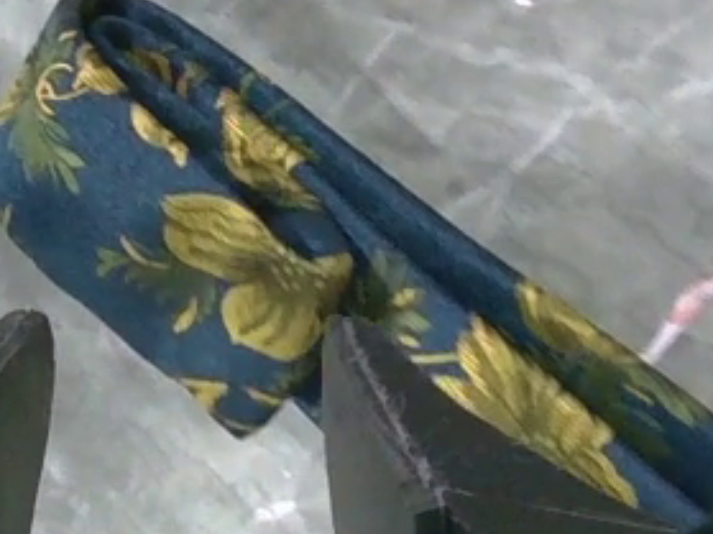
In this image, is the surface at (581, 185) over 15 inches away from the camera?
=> no
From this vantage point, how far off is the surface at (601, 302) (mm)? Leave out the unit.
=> 179
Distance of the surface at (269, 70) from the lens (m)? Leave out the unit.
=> 0.206
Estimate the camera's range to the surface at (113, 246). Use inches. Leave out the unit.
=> 6.9
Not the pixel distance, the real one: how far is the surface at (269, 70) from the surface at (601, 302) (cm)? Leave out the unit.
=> 7.4
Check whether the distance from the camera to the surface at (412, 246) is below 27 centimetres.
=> yes
